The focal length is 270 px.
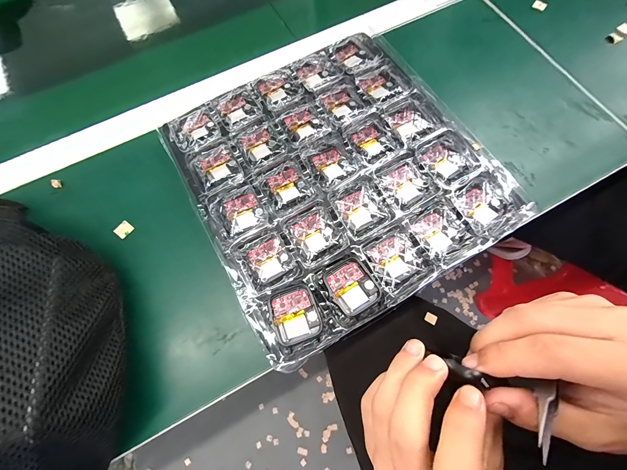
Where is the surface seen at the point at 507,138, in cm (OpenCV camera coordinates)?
(22.5, -11.1, 31.3)

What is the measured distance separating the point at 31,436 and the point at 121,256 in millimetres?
149

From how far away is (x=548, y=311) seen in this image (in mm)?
153

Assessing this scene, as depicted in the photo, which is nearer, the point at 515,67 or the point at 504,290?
the point at 515,67

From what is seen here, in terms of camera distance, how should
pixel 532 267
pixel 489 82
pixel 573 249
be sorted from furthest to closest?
pixel 532 267
pixel 573 249
pixel 489 82

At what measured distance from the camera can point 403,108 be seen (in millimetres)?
282

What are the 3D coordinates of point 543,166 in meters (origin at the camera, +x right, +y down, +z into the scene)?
(0.250, -0.075, 0.295)

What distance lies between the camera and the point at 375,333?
0.35 m

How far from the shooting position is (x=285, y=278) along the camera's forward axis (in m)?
0.24

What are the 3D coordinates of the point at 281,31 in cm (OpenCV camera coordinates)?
(-4.4, -28.5, 37.9)

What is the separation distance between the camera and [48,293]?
20.1cm

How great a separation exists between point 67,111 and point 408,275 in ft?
1.53

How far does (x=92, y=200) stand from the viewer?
301mm

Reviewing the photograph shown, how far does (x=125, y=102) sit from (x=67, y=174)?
13.2 centimetres

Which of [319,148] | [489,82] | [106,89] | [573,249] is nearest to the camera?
[319,148]

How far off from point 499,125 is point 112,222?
1.493ft

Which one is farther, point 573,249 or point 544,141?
point 573,249

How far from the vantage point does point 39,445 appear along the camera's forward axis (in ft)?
0.55

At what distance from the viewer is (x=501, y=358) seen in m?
0.15

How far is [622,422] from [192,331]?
29.5 cm

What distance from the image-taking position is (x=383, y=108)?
283mm

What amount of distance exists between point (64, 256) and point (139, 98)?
0.26 metres

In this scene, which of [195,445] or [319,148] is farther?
[195,445]
